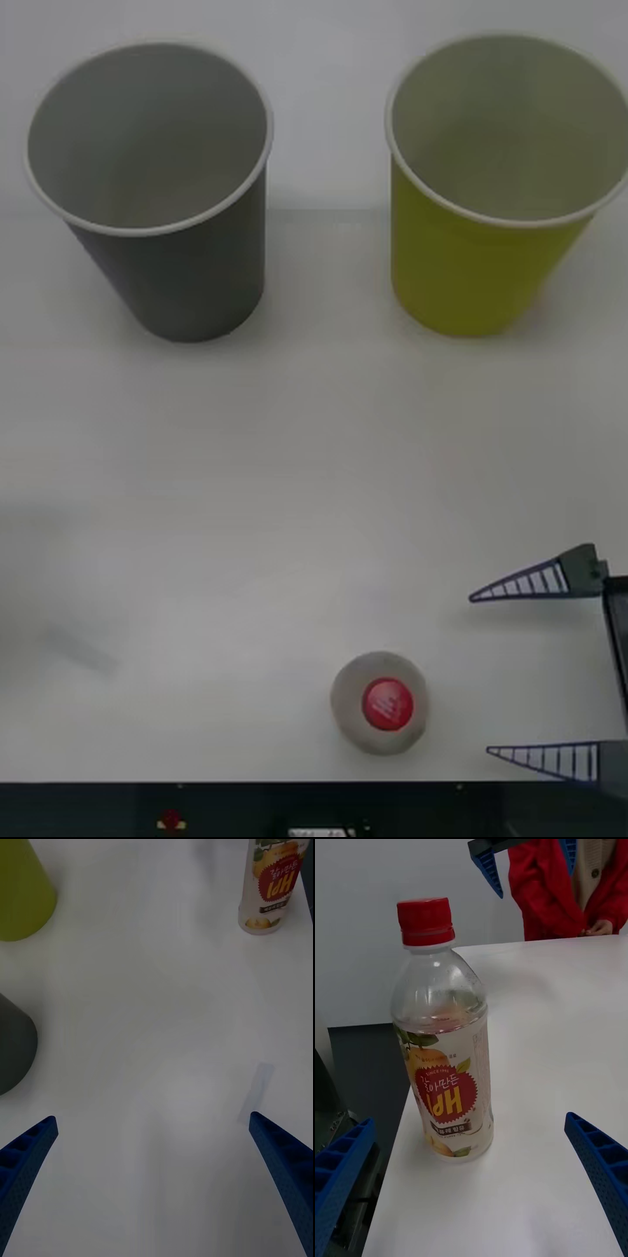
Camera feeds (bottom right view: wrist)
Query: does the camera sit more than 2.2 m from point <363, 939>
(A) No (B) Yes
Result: A
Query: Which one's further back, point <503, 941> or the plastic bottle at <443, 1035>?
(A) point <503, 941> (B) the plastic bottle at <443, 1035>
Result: A
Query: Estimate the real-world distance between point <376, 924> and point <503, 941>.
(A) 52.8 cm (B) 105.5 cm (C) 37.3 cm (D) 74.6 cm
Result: D
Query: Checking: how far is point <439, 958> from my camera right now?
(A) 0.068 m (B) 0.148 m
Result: B
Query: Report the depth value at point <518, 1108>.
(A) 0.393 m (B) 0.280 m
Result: B
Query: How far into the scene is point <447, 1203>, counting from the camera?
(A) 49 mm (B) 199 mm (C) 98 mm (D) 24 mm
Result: B
